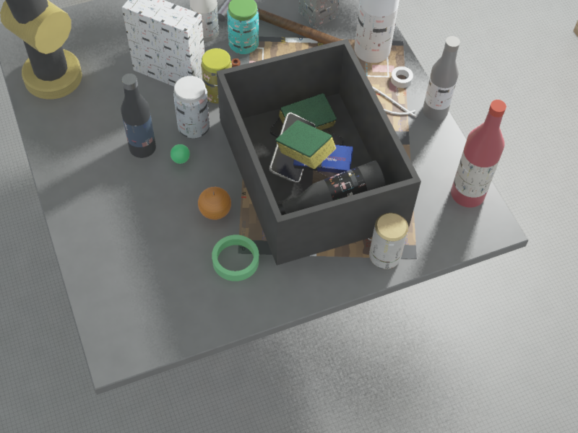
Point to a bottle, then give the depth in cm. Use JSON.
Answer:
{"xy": [136, 119], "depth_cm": 187.3}

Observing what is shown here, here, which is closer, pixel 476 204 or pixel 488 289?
pixel 476 204

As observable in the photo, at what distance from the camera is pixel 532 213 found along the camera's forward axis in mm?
2782

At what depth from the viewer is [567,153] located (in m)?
2.909

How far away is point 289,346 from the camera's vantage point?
2526 mm

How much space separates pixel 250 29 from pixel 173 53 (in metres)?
0.203

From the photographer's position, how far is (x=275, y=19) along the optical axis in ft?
7.181

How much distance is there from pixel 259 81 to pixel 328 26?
348 mm

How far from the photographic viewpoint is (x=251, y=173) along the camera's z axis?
72.47 inches

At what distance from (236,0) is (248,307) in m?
0.740

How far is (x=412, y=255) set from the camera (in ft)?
6.133

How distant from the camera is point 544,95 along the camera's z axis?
9.963 ft

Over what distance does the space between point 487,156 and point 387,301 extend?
2.995ft

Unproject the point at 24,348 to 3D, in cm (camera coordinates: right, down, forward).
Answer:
(-74.2, 37.1, 250.3)

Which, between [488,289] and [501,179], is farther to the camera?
[501,179]

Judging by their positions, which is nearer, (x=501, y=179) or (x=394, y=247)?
(x=394, y=247)

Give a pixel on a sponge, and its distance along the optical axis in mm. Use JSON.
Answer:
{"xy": [312, 111], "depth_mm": 2004}

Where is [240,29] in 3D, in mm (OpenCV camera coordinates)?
(-112, -435, 2080)

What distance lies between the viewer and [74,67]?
6.820ft
